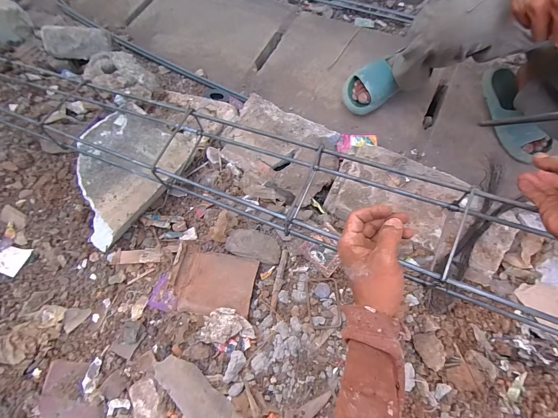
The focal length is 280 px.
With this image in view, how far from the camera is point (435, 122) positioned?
2.820 feet

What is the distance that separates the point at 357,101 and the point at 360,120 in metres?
0.070

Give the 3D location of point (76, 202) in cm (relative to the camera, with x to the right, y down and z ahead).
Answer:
(-47.2, -1.6, 64.6)

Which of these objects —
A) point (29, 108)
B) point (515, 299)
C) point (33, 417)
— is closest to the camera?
point (33, 417)

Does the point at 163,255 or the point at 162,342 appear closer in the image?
the point at 162,342

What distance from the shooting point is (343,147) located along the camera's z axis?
2.624ft

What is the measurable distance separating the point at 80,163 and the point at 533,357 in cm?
92.7

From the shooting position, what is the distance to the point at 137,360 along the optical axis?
20.60 inches

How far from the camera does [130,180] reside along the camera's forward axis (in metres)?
0.605

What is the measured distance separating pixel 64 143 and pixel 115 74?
14.40 inches

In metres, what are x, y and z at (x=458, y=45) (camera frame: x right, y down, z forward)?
(0.282, -0.255, 0.433)

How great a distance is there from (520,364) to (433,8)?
0.619 meters

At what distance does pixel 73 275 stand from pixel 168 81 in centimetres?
72.2

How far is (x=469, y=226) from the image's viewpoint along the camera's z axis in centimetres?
60.5

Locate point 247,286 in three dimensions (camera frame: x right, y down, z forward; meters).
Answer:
(-0.063, 0.153, 0.546)

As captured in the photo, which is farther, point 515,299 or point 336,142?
point 336,142

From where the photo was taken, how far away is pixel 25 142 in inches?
26.67

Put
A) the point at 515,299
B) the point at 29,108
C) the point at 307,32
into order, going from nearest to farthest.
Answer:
the point at 515,299
the point at 29,108
the point at 307,32

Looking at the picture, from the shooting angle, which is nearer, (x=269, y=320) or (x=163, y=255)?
(x=269, y=320)

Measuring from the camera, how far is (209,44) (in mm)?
1059

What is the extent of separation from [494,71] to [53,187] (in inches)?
49.34

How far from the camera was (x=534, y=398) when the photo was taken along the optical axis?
0.456 m

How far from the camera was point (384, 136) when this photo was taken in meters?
0.846
